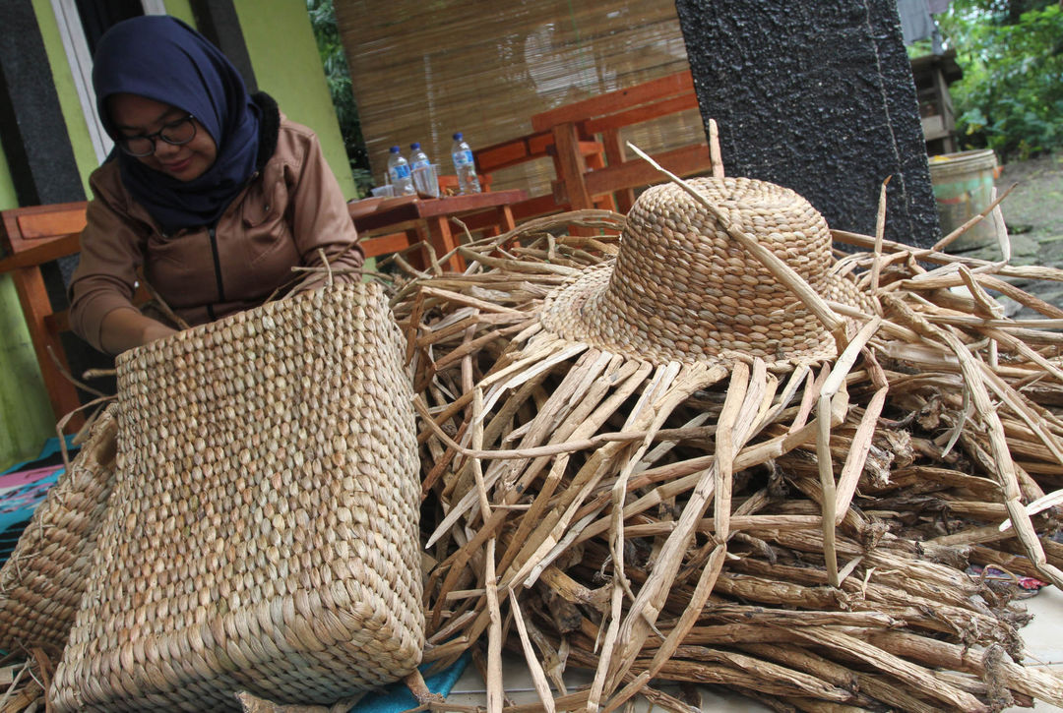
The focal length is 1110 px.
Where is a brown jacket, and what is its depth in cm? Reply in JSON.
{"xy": [218, 252], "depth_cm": 188.9}
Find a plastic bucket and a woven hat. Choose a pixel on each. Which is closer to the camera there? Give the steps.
Plastic bucket: at (965, 195), depth ≈ 357.1 cm
Woven hat: at (707, 279), depth ≈ 132.1 cm
Depths: 132.1 < 357.1
Answer: woven hat
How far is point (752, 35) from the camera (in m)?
1.931
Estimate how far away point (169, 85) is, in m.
1.782
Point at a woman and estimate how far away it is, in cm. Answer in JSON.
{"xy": [195, 190], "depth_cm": 187.8}
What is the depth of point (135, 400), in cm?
137.6
